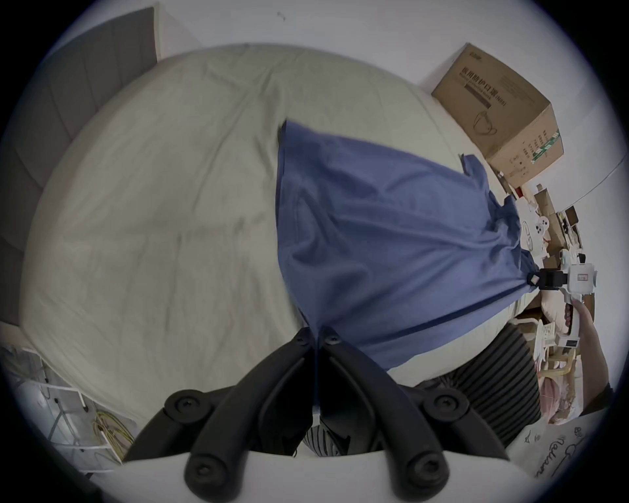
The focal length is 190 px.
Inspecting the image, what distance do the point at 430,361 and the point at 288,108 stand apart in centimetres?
42.5

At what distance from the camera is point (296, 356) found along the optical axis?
77 mm

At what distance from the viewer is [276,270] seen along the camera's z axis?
161mm

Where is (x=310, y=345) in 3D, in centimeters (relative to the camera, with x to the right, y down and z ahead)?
(-0.2, 4.7, 8.6)

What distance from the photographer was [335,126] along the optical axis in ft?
0.838

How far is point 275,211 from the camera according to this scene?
0.180 m

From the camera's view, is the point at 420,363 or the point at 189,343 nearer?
the point at 189,343

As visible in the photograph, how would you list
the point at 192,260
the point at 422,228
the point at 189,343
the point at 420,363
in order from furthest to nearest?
1. the point at 422,228
2. the point at 420,363
3. the point at 192,260
4. the point at 189,343

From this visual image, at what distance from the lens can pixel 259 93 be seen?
253mm

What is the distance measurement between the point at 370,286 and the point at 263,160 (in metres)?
0.186

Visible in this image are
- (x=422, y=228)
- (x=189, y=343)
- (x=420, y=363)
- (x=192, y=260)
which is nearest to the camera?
(x=189, y=343)

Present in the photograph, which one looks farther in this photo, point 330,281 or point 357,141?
point 357,141

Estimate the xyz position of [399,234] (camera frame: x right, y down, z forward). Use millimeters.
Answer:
(105, -22, 215)

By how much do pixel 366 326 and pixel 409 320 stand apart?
0.056 metres

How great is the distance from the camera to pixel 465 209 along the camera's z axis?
0.914 feet

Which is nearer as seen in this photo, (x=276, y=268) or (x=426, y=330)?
(x=276, y=268)

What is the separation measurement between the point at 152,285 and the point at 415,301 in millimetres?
277

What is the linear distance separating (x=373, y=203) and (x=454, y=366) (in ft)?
0.841

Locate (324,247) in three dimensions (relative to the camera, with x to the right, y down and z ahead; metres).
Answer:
(0.009, -0.005, 0.185)

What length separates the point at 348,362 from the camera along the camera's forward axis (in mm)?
70

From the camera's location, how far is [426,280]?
20.9 centimetres

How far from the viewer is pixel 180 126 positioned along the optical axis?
19.0 cm

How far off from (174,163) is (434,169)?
0.429 metres
